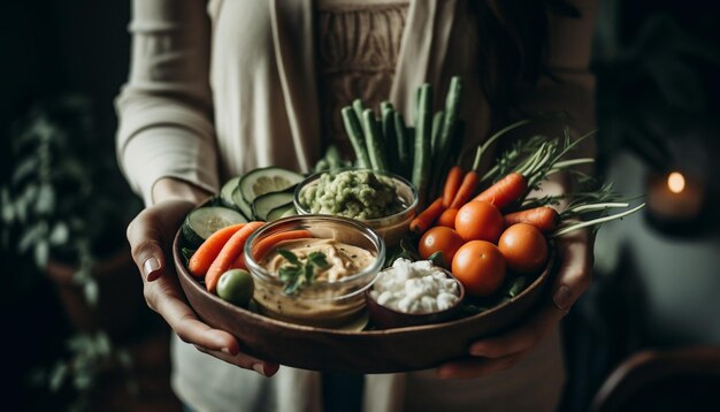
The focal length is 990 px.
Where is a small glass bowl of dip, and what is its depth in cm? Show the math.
Location: (320, 291)
Opposite edges: (255, 287), (384, 258)
Apparent size = √((384 − 255)² + (287 − 258)²) = 132 px
True size ≈ 10.6 cm
Depth = focal length × true size ÷ apparent size = 990 × 10.6 ÷ 132 = 79.5 cm
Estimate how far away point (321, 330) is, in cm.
76.3
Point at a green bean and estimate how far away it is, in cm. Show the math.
Location: (422, 143)
Opposite edges: (420, 206), (426, 83)
Apparent size = √((426 − 420)² + (206 − 83)²) = 123 px
True size ≈ 11.5 cm
Depth = focal length × true size ÷ apparent size = 990 × 11.5 ÷ 123 = 92.6 cm
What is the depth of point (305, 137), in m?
0.962
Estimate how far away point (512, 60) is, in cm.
95.1
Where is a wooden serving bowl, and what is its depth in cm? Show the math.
Location: (355, 342)
Opposite edges: (200, 318), (528, 314)
Apparent size = √((528 − 200)² + (318 − 314)²) = 328 px
True size ≈ 25.9 cm
Depth = focal length × true size ÷ apparent size = 990 × 25.9 ÷ 328 = 78.2 cm
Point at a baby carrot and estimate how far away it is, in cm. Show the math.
Location: (229, 254)
Opposite edges: (206, 285), (253, 222)
Apparent size = √((253 − 206)² + (285 − 222)²) = 79 px
True size ≈ 6.6 cm
Depth = focal length × true size ÷ apparent size = 990 × 6.6 ÷ 79 = 82.7 cm
